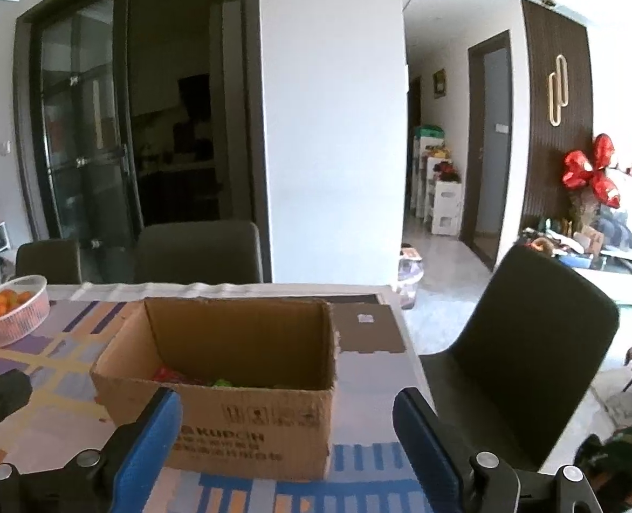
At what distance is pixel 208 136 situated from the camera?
5.581ft

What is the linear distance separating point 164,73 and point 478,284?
2591mm

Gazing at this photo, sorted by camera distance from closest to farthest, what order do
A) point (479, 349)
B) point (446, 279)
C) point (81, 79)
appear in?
point (479, 349), point (81, 79), point (446, 279)

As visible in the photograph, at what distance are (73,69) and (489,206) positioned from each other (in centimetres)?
362.3

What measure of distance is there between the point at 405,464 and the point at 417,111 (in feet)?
15.67

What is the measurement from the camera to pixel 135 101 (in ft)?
4.95

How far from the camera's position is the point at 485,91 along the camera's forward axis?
2.82m

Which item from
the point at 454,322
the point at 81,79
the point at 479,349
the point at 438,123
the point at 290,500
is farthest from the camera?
the point at 438,123

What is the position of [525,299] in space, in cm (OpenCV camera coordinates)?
(46.3, 7.8, 62.4)

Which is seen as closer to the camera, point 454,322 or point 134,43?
point 134,43

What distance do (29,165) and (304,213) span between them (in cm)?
171.3

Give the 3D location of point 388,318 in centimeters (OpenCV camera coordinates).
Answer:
(13.9, 11.5, 61.6)

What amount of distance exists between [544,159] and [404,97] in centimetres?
147.1

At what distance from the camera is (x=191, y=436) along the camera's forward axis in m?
0.27

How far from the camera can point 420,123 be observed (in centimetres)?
431.4

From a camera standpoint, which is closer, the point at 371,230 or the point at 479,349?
the point at 479,349

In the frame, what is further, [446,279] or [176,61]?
[446,279]

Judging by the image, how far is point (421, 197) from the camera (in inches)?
152.29

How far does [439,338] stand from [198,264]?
4.728 feet

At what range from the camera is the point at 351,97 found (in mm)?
1266

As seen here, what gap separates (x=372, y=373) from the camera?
469 mm

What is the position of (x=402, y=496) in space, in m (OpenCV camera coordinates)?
(0.099, 0.249, 0.277)

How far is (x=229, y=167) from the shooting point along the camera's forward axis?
5.239ft
